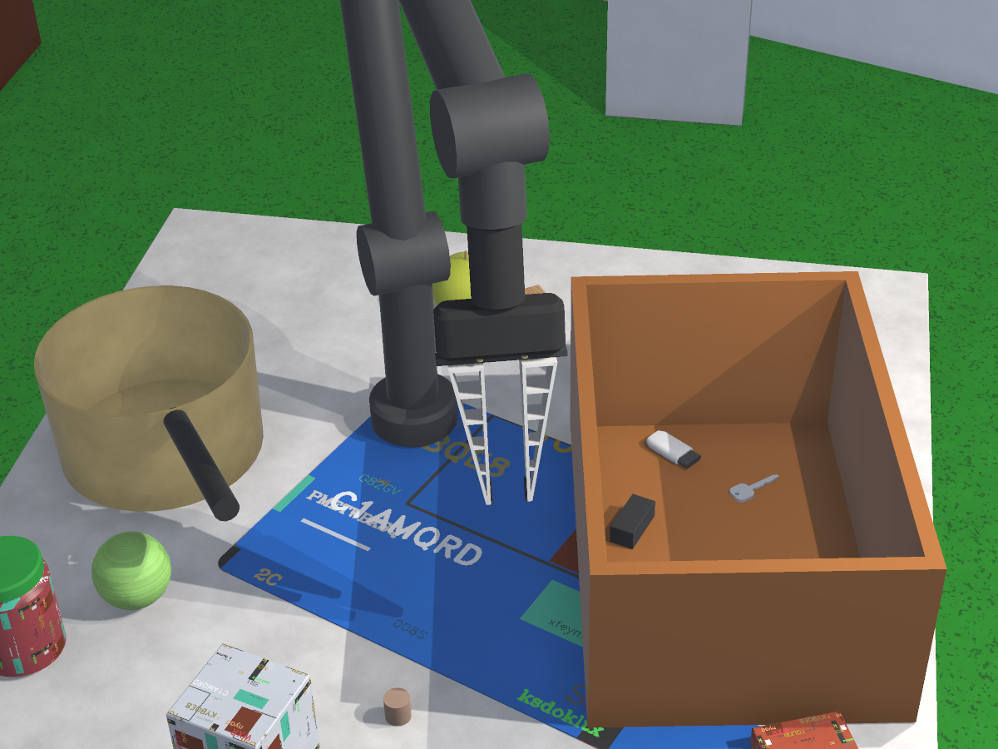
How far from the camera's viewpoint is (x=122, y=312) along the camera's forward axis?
1633 mm

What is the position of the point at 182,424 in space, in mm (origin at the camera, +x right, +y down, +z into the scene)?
(-274, 43, 1455)

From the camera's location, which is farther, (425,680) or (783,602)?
(425,680)

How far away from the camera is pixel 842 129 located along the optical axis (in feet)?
11.861

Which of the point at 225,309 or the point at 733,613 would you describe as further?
the point at 225,309

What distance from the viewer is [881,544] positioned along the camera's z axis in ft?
4.537

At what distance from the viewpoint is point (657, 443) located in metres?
1.582

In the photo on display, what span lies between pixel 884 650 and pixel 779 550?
21.4 centimetres

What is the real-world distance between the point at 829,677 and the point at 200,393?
2.301 ft

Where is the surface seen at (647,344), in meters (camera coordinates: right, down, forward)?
(0.138, -0.027, 1.559)

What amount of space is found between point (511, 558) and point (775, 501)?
25.0cm

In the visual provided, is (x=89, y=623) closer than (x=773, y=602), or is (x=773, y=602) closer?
(x=773, y=602)

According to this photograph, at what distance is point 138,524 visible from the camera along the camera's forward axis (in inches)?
60.29

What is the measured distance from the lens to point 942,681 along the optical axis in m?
2.398

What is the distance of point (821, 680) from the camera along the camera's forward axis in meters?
1.300

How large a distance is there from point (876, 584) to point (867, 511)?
208 mm

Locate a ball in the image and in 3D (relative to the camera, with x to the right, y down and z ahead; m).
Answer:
(131, 570), at (-0.307, 0.164, 1.405)

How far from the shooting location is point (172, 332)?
1.657m

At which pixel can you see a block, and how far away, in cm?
(632, 521), 148.5 cm
